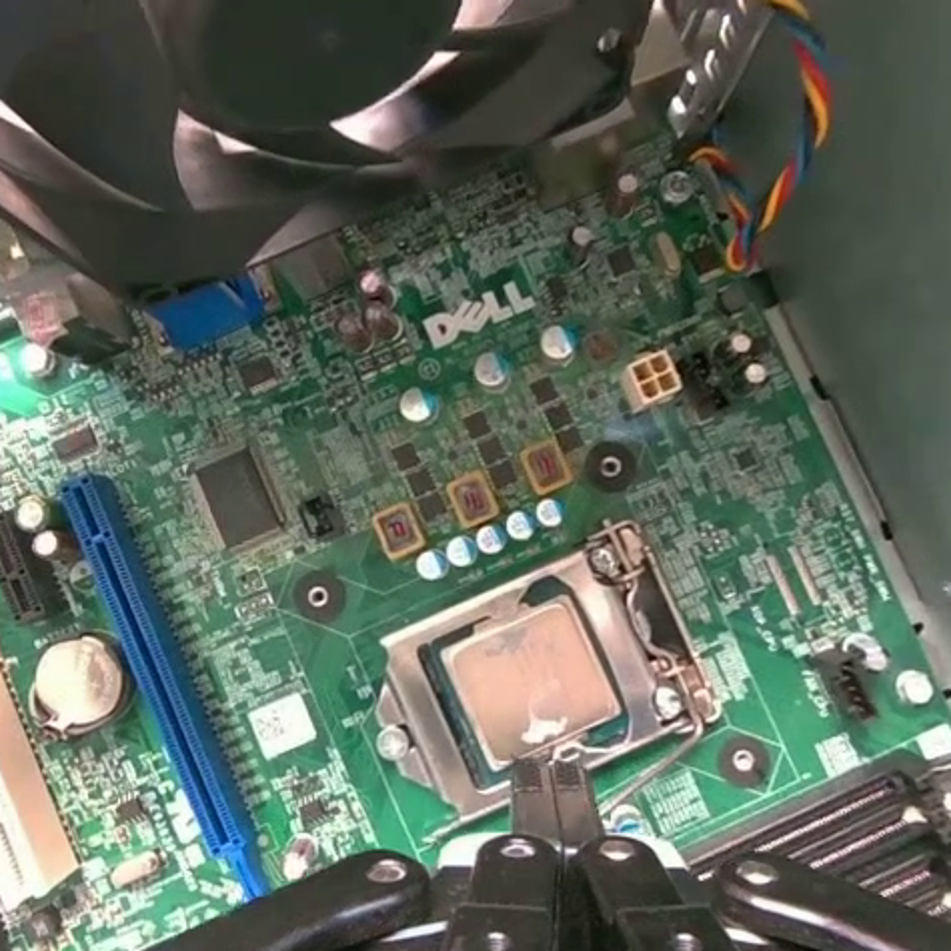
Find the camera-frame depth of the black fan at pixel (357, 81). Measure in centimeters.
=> 10 cm
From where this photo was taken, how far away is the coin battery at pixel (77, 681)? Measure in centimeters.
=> 18 cm
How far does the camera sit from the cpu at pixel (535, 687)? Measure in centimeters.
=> 18 cm
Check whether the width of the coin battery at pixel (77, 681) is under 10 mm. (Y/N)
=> N
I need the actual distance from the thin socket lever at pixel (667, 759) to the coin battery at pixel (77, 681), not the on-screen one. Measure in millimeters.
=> 137 mm
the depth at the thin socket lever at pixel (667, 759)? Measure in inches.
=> 7 in
